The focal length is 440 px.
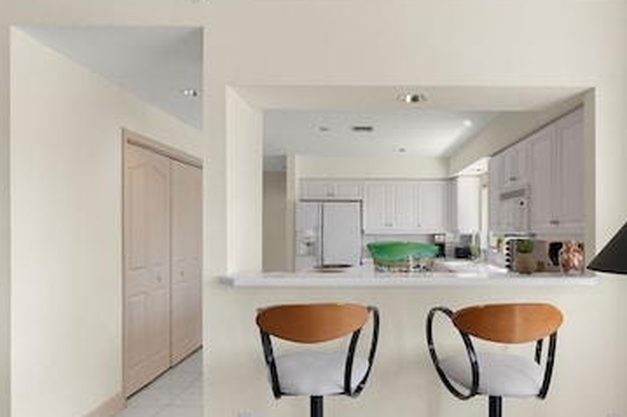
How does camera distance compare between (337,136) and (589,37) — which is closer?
(589,37)

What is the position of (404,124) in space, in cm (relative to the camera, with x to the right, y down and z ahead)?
(101, -88, 466)

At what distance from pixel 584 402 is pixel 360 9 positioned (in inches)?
94.2

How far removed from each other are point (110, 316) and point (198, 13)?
2282 mm

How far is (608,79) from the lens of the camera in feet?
7.06

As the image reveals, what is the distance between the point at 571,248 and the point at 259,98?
1959 millimetres

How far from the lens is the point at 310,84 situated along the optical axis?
2.39 meters

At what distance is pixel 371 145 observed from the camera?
5.87m

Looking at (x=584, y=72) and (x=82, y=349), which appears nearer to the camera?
(x=584, y=72)

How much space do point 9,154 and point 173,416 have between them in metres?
2.07

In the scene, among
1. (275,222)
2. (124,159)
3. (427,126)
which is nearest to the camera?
(124,159)

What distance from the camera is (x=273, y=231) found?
7999 millimetres

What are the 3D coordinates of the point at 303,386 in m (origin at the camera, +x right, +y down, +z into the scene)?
(-0.03, 0.74, 1.80)

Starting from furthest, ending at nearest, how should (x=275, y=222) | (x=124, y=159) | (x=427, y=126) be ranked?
(x=275, y=222)
(x=427, y=126)
(x=124, y=159)

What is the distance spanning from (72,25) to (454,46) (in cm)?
201

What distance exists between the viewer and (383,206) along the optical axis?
6712 millimetres

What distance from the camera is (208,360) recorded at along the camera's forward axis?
2366mm

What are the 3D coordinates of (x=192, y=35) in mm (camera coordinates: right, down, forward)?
(-623, -937, 2607)

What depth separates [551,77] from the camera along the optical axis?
7.21 feet

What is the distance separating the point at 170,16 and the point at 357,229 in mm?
4605

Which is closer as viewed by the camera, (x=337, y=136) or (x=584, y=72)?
(x=584, y=72)

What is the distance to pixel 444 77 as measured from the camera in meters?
2.29

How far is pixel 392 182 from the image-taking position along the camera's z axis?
6.70 metres
